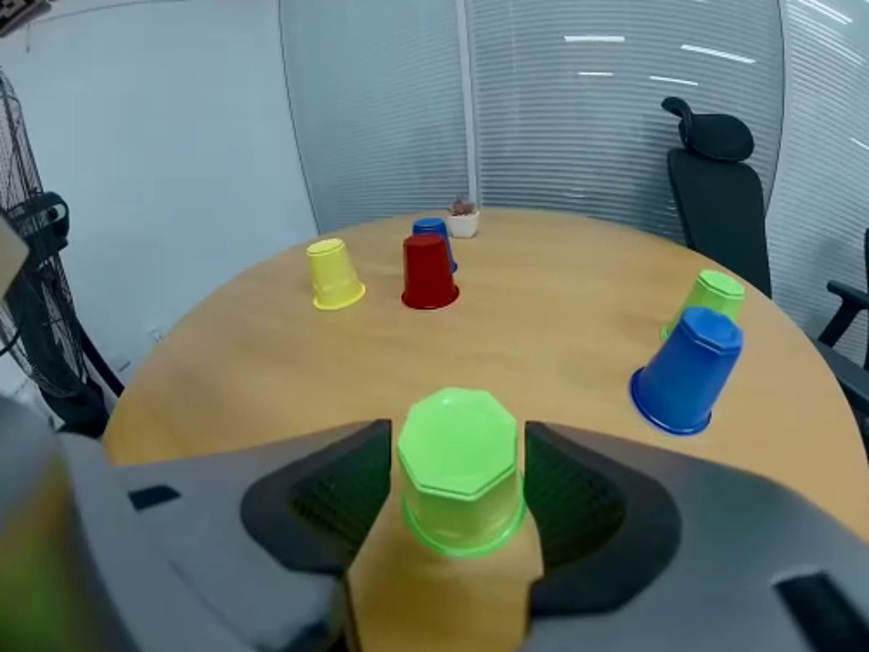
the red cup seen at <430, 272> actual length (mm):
89
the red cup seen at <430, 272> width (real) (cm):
5.4
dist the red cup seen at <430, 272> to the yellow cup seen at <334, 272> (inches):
4.9
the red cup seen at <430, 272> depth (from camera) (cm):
30.2
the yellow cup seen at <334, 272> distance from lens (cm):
31.6
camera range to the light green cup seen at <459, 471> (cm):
9.5
